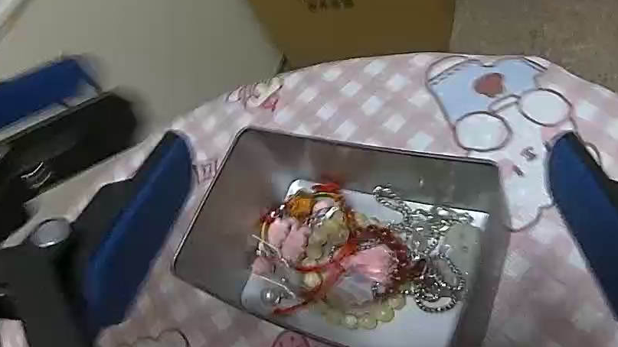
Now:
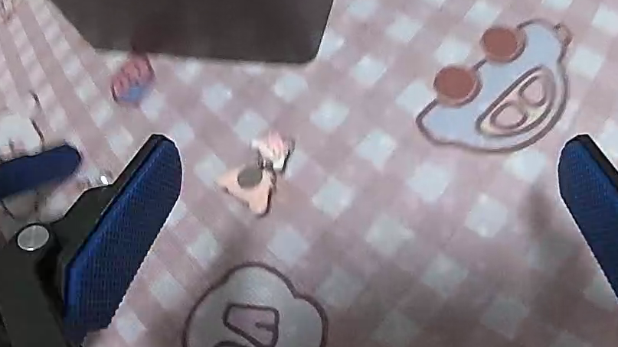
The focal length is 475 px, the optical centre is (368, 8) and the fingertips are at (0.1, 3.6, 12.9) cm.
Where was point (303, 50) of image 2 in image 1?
out of view
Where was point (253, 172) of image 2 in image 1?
out of view
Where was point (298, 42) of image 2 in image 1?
out of view
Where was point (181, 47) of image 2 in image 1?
[343, 345]
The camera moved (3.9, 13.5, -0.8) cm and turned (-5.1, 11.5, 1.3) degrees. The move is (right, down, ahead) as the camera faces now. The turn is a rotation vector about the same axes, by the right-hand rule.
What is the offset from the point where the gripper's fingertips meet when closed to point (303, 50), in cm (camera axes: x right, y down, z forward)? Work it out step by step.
Same point in image 1: out of view, so can't triangulate
Depth by eye ≈ 19.4 cm
Right of the camera = (x − centre x) × depth / focal length = (303 − 368) × 19.4 / 475 = -2.7 cm
Down from the camera = (y − centre y) × depth / focal length = (50 − 8) × 19.4 / 475 = 1.7 cm
Offset = (right, down, depth) − fingertips = (-2.7, 1.7, 19.4) − (0.1, 3.6, 12.9) = (-2.8, -1.9, 6.5) cm
Between the fingers? no
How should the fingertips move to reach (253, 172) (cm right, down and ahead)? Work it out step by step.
Same point in image 1: out of view, so can't triangulate
Depth by eye ≈ 16.5 cm
Right of the camera ≈ -4.3 cm
Down from the camera ≈ 6.1 cm
Offset = (right, down, depth) − fingertips = (-4.3, 6.1, 16.5) − (0.1, 3.6, 12.9) = (-4.4, 2.5, 3.6) cm
Between the fingers? no
